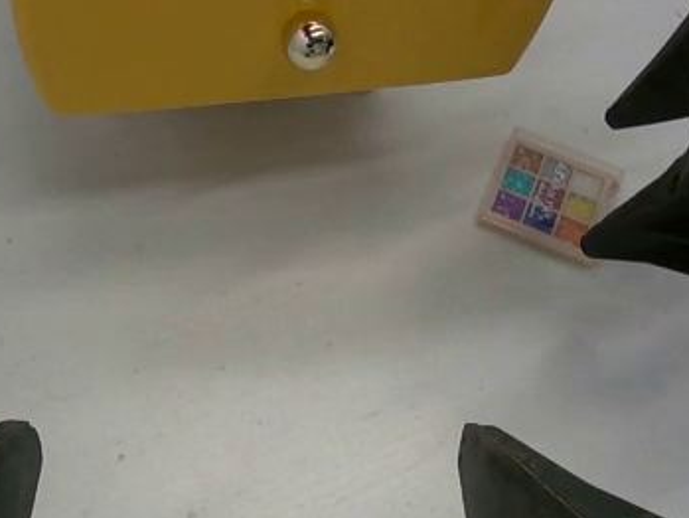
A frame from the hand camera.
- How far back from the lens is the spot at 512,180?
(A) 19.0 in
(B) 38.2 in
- (A)
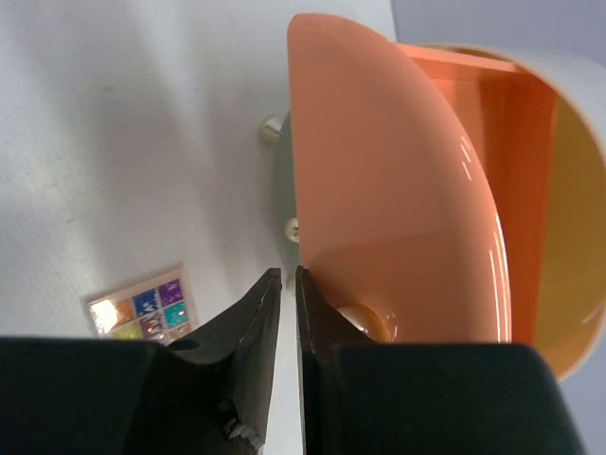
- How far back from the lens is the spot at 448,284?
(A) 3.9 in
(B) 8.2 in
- (A)
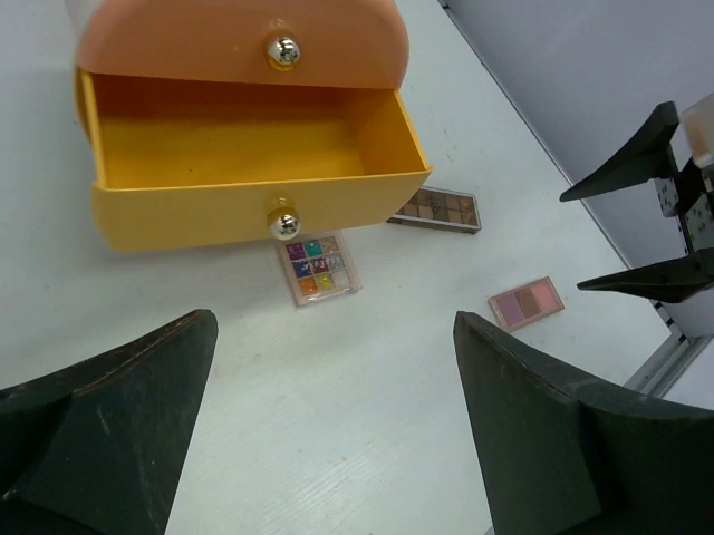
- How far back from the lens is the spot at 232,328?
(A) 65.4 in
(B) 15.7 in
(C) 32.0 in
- (B)
